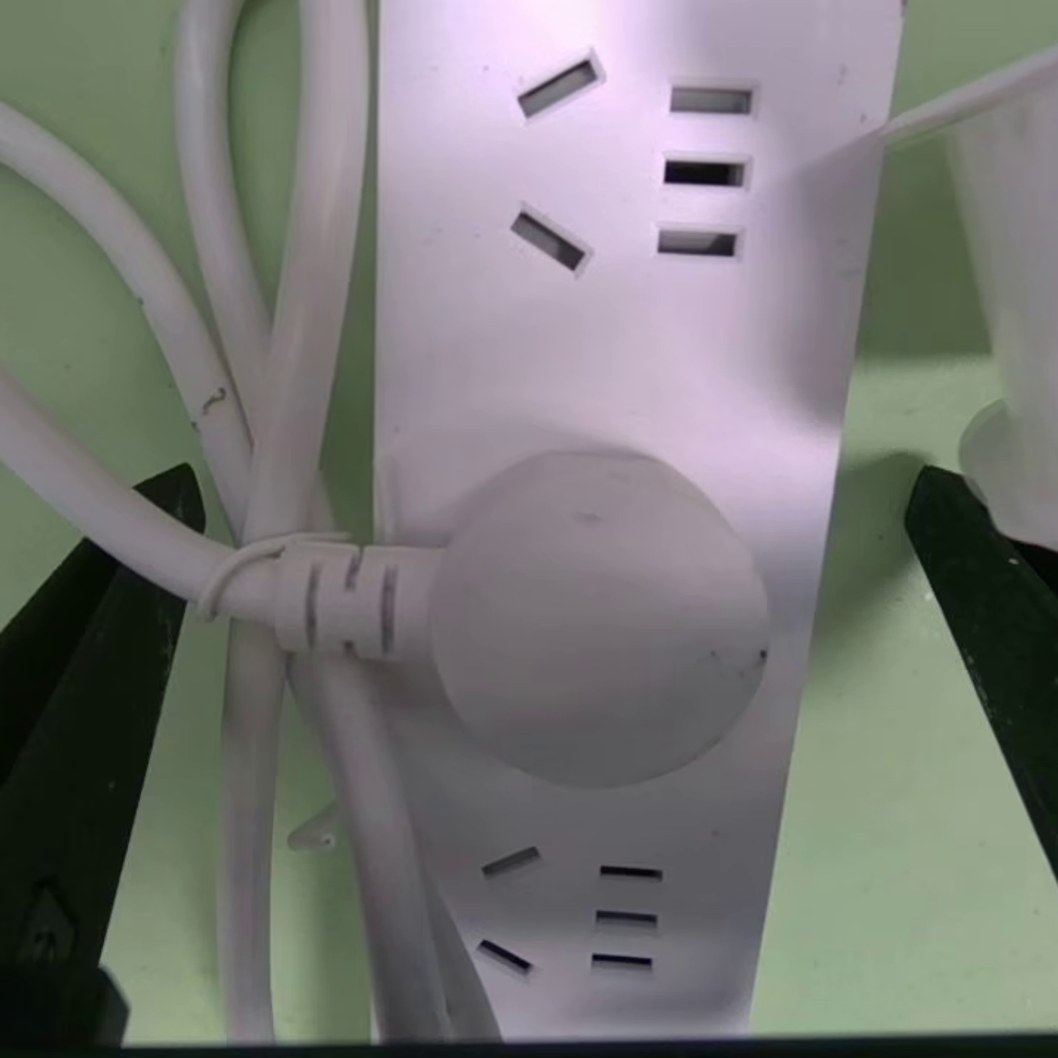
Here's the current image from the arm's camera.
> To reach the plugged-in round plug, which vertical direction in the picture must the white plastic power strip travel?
Down
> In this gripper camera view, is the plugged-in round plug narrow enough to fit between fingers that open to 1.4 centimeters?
Nope
